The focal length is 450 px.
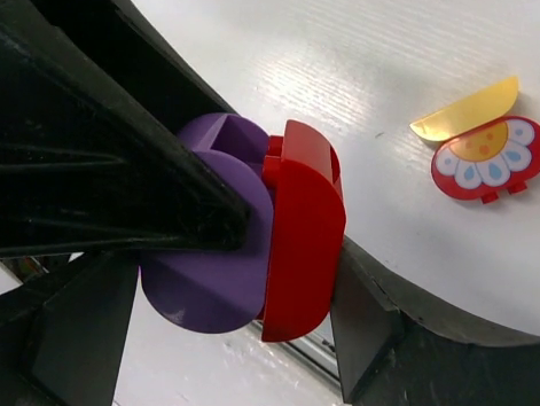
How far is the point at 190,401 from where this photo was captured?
38.3 centimetres

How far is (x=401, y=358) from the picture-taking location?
76mm

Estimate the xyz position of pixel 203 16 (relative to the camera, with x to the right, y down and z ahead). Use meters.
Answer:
(-0.059, -0.165, 0.388)

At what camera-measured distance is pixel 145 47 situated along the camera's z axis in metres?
0.136

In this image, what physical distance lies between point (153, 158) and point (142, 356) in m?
0.347

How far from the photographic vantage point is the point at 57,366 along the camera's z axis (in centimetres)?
8.5

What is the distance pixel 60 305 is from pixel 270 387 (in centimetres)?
29.5

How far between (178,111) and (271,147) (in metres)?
0.036

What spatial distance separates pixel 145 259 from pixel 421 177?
0.747ft

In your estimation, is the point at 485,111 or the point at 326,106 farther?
the point at 326,106

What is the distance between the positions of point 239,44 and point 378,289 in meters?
0.319

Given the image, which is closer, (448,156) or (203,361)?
(448,156)

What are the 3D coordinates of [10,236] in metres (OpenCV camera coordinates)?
(-0.065, 0.008, 0.109)

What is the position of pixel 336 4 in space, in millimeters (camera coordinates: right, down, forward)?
(50, -151, 336)

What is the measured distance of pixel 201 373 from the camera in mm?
378

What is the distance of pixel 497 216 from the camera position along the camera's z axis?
0.289m

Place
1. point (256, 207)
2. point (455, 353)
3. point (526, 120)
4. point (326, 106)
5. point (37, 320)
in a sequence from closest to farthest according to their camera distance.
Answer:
point (455, 353) < point (37, 320) < point (256, 207) < point (526, 120) < point (326, 106)

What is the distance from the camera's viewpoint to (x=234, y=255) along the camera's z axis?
0.128 metres

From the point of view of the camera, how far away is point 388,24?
0.319m

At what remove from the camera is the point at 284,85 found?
353mm

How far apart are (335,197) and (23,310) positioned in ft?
0.249

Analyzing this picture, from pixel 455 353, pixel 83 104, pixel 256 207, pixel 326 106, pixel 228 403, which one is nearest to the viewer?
pixel 455 353
